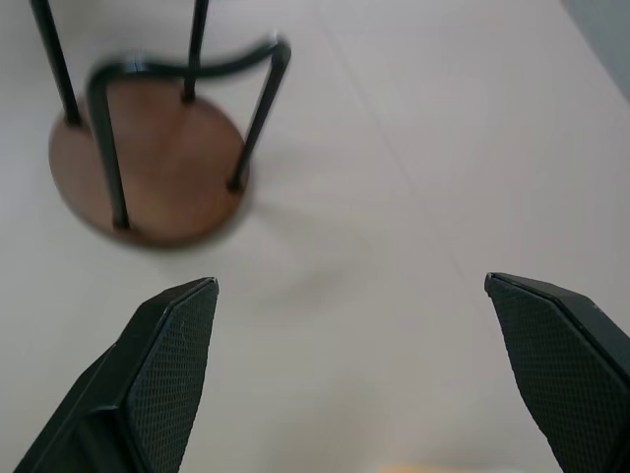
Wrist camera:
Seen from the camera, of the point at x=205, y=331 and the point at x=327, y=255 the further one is the point at x=327, y=255.
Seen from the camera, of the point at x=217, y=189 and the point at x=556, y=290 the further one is the point at x=217, y=189.
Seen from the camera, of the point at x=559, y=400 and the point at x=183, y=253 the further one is the point at x=183, y=253.
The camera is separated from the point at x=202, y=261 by 214mm.
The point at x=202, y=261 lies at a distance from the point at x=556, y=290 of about 173mm.
